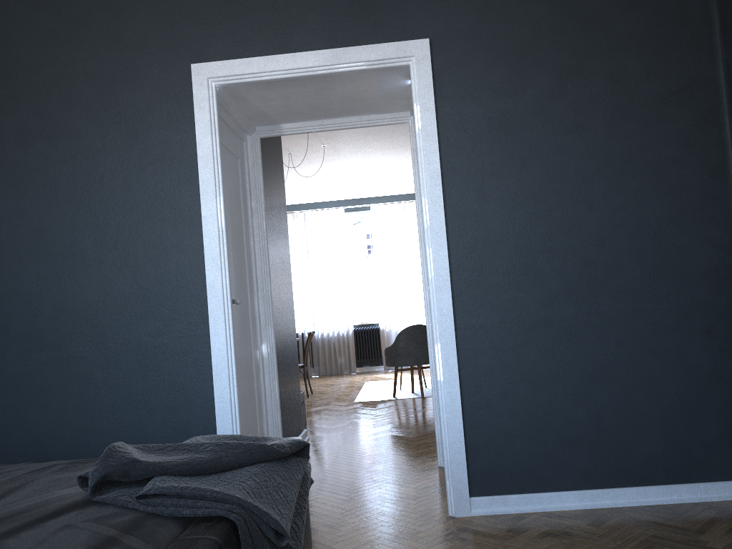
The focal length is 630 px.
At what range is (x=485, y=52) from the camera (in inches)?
121

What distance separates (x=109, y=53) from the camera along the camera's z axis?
3189mm

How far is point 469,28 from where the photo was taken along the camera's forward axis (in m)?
3.07

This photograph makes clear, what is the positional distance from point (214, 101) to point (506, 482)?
232 cm

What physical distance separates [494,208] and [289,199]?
7939mm

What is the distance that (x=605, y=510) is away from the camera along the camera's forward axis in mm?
2878

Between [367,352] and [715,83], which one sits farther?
[367,352]

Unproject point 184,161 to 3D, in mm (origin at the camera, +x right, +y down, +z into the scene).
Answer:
(-901, -612, 3140)

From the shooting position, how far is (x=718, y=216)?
9.71ft

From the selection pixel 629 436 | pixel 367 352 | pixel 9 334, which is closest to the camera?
pixel 629 436

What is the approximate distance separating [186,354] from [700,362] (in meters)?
2.44

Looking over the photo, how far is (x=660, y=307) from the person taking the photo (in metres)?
2.96

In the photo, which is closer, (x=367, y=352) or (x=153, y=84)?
(x=153, y=84)

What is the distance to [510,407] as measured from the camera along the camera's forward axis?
9.81ft

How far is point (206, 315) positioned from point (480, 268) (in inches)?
53.2

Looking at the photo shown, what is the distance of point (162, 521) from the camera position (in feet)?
4.50

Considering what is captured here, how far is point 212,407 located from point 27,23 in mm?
2166

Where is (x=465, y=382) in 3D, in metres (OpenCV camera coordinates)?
(0.47, 0.47, 3.01)

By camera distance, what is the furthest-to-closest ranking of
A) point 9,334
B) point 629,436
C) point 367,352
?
1. point 367,352
2. point 9,334
3. point 629,436

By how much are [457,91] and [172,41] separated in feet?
4.72

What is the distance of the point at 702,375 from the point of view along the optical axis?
2937mm

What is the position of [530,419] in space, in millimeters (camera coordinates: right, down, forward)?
(775, 633, 2981)
